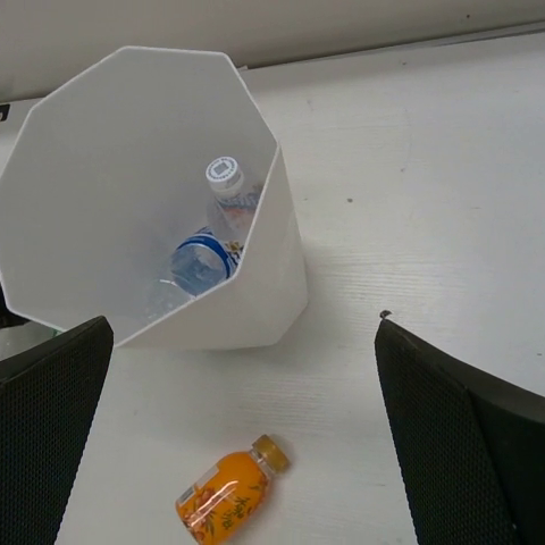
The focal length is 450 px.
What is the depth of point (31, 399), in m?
0.100
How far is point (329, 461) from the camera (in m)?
0.477
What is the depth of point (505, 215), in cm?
49.4
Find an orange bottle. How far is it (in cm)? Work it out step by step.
Pixel: (218, 504)
Edges: (213, 466), (253, 512)
Size in the image = sqrt((253 - 213)^2 + (512 - 466)^2) = 61 px
True size ≈ 6.0 cm
Distance = focal length * true size / size in the image = 450 * 6.0 / 61 = 44.3 cm
